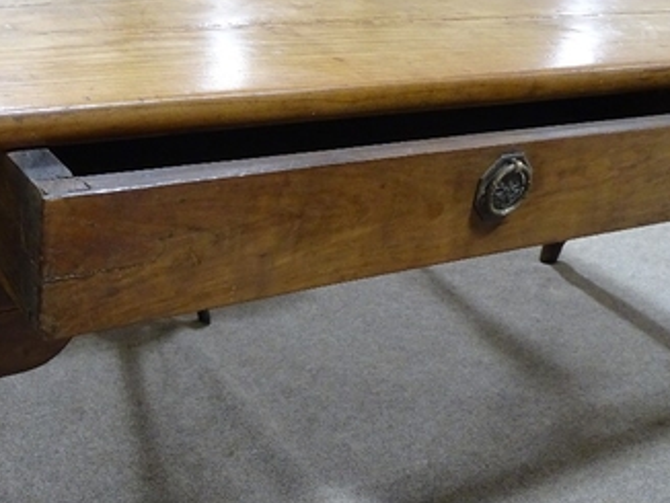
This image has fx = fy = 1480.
Point (313, 222) appears at a camera distance of 1.4m.
Seen from the camera, the brass ring drawer pull at (502, 187) lies at a depth of 1.5m.
The range from the camera to point (19, 157) is 1.3m.
Point (379, 237) sits 1.5m from the camera.
The image puts point (264, 173) at a depth of 1.3m.
